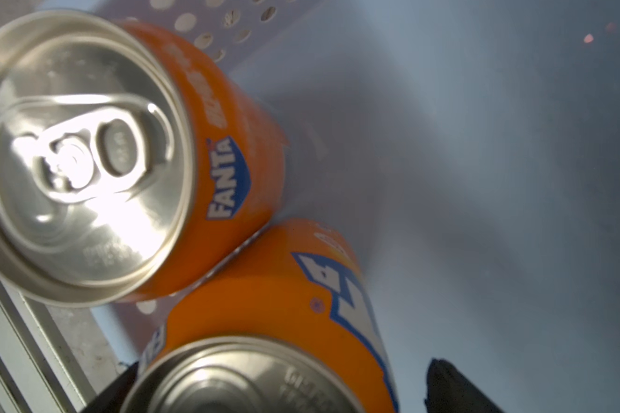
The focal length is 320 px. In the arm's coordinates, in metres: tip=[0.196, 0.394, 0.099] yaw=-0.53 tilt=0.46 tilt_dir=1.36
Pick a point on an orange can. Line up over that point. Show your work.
Orange can: pixel (113, 157)
Where the gripper would land: (316, 292)
Offset right in the image ≈ -0.031 m
Offset up in the image ≈ 0.059 m
Image right, in the arm's axes = (cos(yaw), sin(yaw)) = (cos(-0.53), sin(-0.53)) = (0.863, -0.506)
Image up, in the arm's axes = (-sin(yaw), cos(yaw)) = (0.506, 0.863)
Move = offset right × image right + offset up × image up = -0.031 × (0.863, -0.506) + 0.059 × (0.506, 0.863) = (0.003, 0.067) m
Goal = tip + move = (0.196, 0.394) + (0.003, 0.067) = (0.199, 0.461) m
Length of the move = √(0.003² + 0.067²) = 0.067 m
Lined up before moving (within 0.02 m)? 0.067 ≥ 0.02, so no
